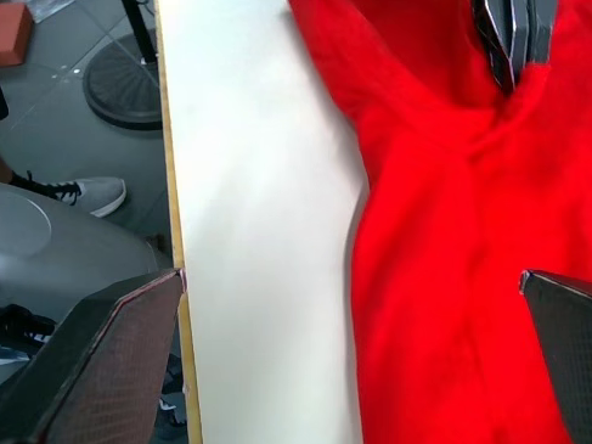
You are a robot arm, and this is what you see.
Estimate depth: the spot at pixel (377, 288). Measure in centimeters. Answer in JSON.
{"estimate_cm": 18.2}
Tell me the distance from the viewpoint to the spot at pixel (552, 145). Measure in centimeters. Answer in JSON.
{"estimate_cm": 21.4}
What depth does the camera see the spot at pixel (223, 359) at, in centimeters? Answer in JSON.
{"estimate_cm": 18.0}
